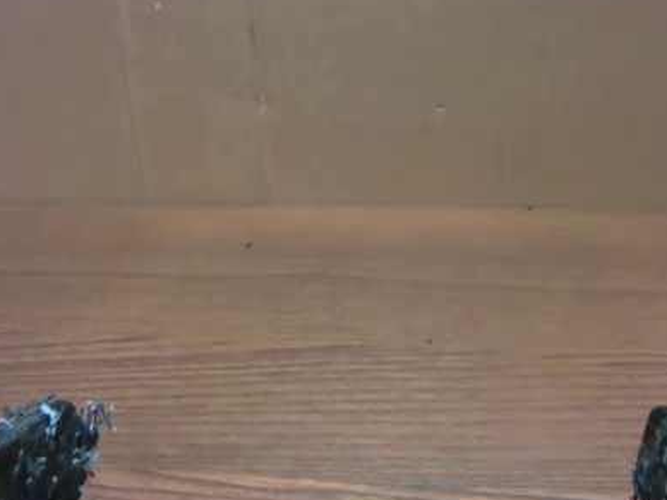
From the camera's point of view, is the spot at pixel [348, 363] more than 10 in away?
yes
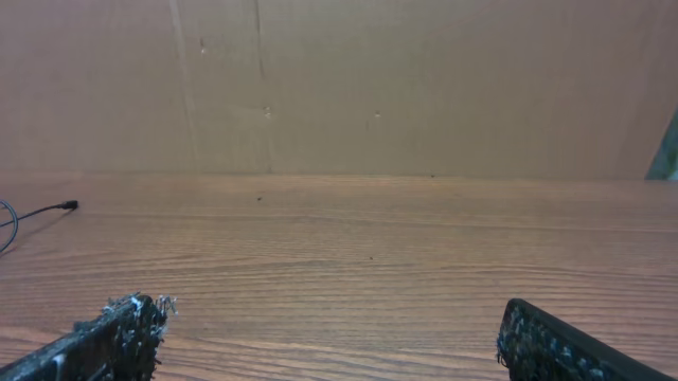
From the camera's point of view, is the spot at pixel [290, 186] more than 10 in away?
yes
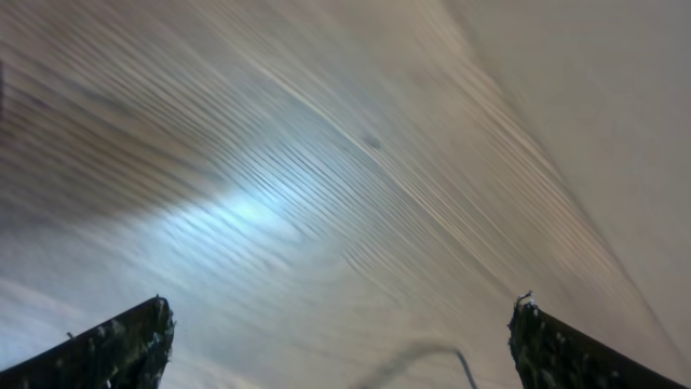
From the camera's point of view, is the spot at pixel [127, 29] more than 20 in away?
no
